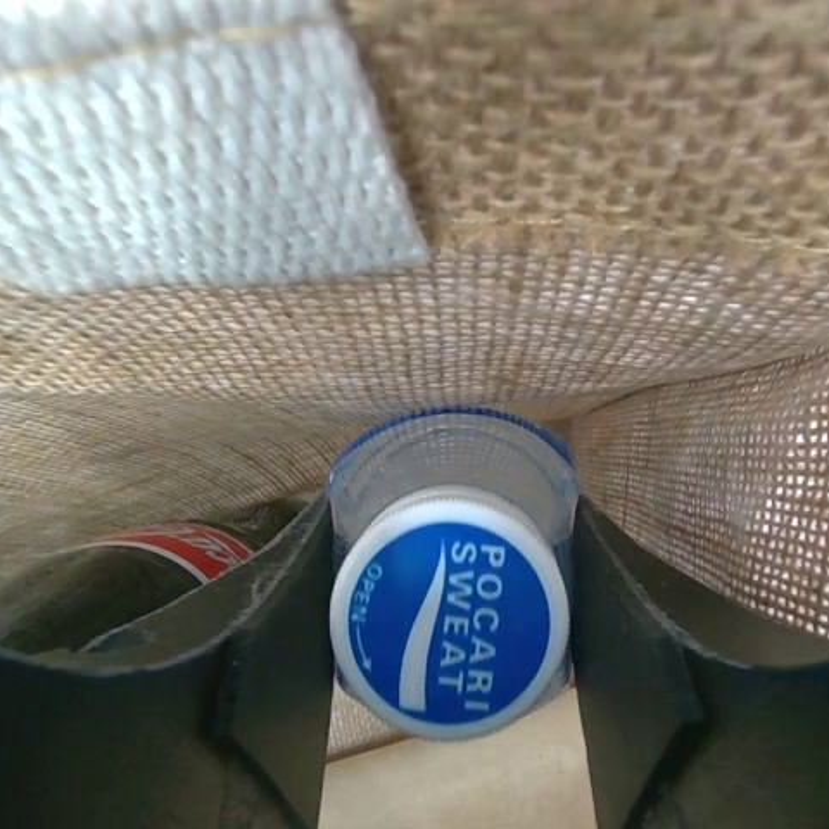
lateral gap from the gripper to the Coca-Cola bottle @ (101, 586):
Left 0.062 m
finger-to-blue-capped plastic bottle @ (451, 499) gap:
0.051 m
